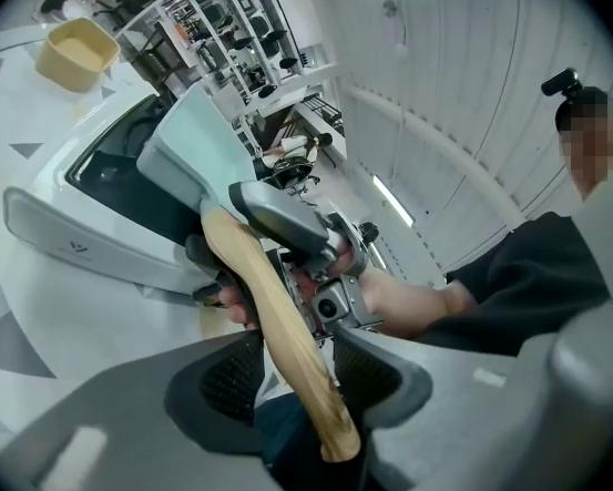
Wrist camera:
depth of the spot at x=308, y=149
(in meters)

Close to 1.71 m.

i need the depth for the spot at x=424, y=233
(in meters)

It's about 2.89 m away.

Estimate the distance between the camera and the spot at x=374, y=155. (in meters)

That's 3.37 m.

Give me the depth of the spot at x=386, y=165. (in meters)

Approximately 3.12 m.

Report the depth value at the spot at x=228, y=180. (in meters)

0.25 m, roughly.

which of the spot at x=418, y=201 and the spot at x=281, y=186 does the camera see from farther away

the spot at x=418, y=201

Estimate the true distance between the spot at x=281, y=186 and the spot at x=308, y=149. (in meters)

Roughly 0.52 m.

